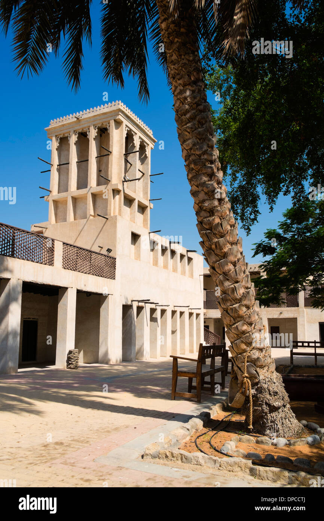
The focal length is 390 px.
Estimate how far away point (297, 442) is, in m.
5.45
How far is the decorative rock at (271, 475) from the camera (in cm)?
382.2
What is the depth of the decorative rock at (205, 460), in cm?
422.3
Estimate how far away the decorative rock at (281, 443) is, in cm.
543.0
